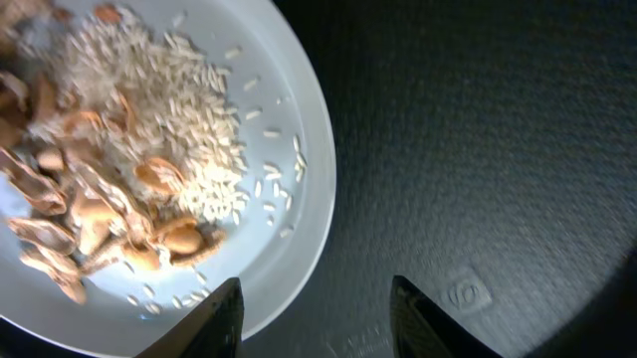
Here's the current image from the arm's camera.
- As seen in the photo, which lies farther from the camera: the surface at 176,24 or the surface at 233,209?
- The surface at 233,209.
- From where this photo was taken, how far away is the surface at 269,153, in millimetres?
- Approx. 140 millimetres.
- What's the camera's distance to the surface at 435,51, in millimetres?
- Approx. 127 millimetres.
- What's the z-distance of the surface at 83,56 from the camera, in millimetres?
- Approx. 130 millimetres.
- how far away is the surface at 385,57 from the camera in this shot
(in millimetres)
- Approx. 129 millimetres.
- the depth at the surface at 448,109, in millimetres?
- Approx. 133 millimetres.
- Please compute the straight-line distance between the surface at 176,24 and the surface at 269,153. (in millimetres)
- Approx. 61 millimetres.
